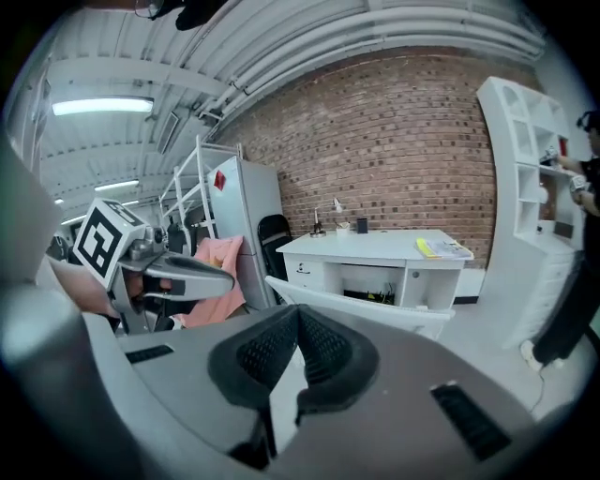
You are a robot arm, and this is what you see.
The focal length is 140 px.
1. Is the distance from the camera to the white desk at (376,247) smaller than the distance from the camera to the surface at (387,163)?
Yep.
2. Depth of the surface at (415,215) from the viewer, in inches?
Approximately 39.1 in.
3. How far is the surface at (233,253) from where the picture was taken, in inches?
Approximately 43.0 in.
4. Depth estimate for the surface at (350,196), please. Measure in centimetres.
Approximately 124.0 cm.
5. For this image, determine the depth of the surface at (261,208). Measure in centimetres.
Approximately 128.0 cm.
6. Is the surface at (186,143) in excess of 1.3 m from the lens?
Yep.
